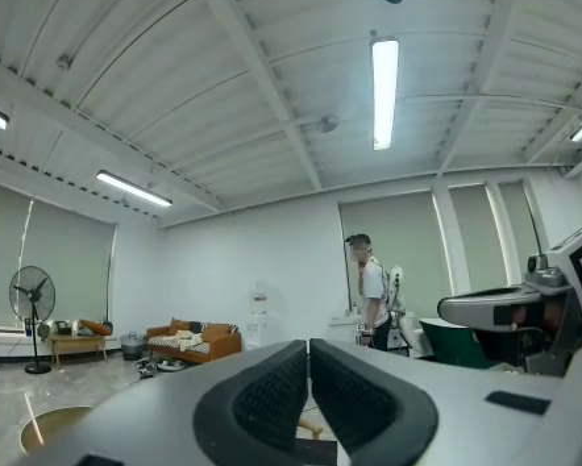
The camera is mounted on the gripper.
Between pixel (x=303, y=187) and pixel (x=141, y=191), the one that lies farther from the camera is pixel (x=303, y=187).
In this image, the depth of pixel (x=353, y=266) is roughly 2.79 metres.
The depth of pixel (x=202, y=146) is 2.19 metres.
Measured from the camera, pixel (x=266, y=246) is 3.24 metres away.
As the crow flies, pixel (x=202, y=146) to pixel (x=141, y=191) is 1.03 metres.
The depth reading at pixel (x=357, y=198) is 2.97 metres.
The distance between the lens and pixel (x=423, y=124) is 1.86 metres.
